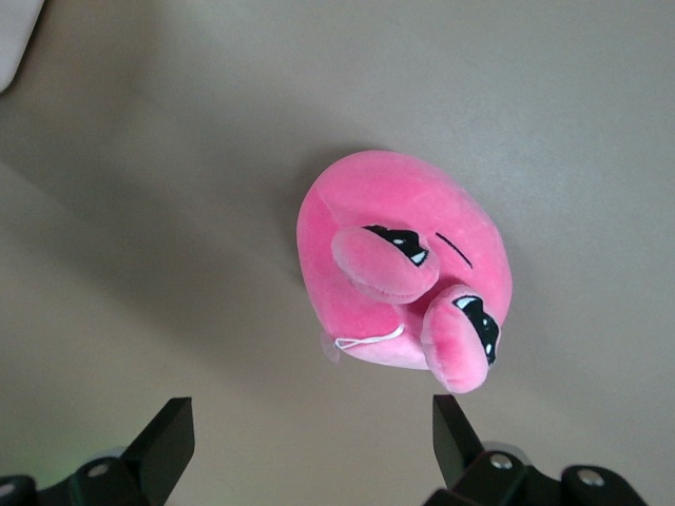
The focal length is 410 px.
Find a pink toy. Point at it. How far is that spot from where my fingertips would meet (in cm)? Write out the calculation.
Where the fingertips would meet: pixel (313, 403), depth ≈ 16.4 cm
Pink toy: pixel (404, 263), depth ≈ 20.5 cm
Ahead = object depth - fingertip depth = 20.5 - 16.4 = 4.1 cm
Right of the fingertips ≈ 4.3 cm
Down from the fingertips ≈ -5.6 cm
Total distance = √(ahead² + right² + down²) = √(4.1² + 4.3² + (-5.6)²) = 8.2 cm
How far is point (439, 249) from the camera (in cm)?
25.5
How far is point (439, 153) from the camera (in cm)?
36.9
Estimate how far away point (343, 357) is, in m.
0.433
